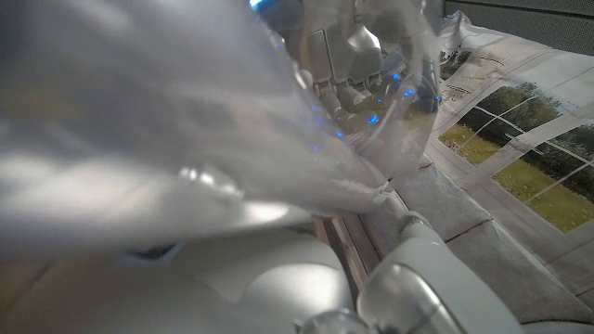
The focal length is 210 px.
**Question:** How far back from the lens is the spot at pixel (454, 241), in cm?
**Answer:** 47.9 cm

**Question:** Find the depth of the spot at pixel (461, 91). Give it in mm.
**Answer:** 676 mm

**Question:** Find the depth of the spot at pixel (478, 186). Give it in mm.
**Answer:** 513 mm

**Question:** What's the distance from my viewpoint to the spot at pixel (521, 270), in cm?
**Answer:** 40.7 cm

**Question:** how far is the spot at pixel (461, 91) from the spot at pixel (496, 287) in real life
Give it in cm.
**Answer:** 54.8 cm

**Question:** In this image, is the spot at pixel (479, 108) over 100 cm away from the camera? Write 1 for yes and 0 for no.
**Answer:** 0

